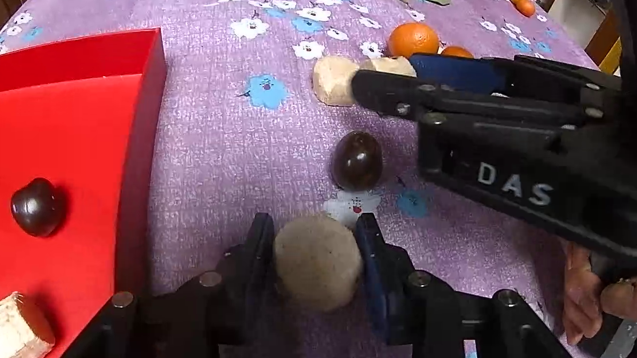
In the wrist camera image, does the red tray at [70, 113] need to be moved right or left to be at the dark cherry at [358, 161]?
right
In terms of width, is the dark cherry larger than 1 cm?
yes
